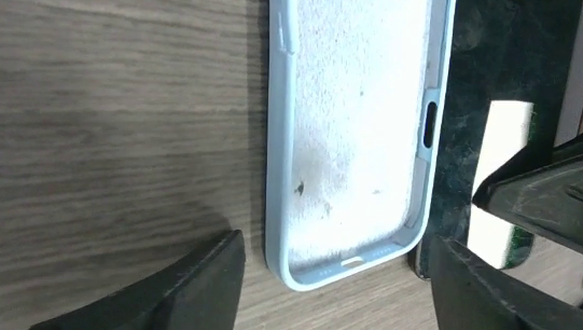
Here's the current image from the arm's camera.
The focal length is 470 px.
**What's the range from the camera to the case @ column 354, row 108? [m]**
About 0.164 m.

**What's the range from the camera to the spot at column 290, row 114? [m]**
About 0.144 m.

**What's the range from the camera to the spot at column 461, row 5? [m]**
About 0.186 m.

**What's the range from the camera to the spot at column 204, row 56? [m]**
About 0.132 m.

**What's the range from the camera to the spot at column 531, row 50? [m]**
About 0.223 m.

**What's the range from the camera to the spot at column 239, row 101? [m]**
About 0.142 m.

